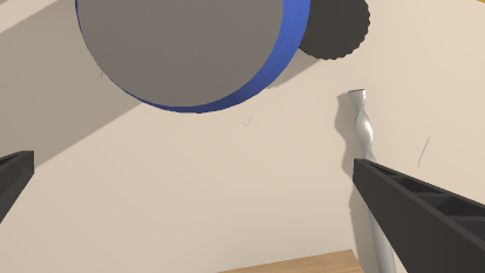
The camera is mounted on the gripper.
Along the camera's viewing axis, the drill bit is 0.247 m out.
The displacement from the fingertips to the cap in the end-effector frame is 0.055 m right, 0.034 m up and 0.080 m forward.
Right now, point (273, 150) is 0.109 m from the gripper tips.
For a straight-on approach to the drill bit, shift the end effector 0.082 m right and 0.064 m down.
